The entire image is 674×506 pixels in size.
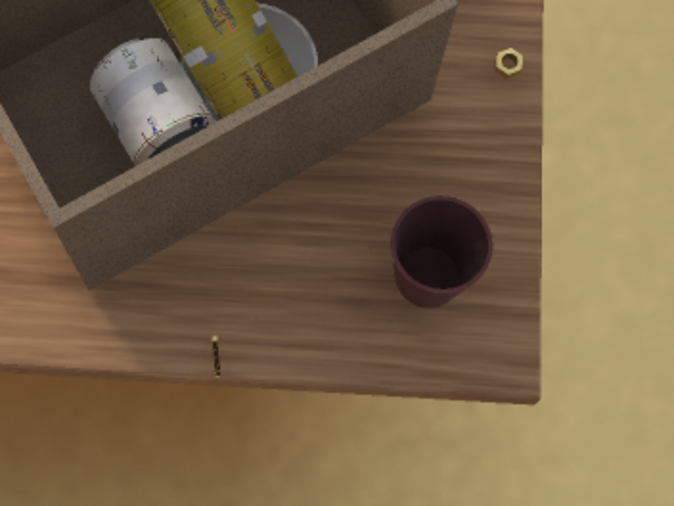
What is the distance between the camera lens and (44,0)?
3.313ft

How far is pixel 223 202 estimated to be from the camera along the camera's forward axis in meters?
1.016

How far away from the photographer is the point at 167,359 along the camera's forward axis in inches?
40.04

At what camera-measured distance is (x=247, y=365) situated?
1.019 metres

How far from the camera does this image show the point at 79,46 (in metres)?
1.076

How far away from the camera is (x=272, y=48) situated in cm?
99.4

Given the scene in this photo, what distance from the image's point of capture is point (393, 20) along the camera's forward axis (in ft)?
3.365
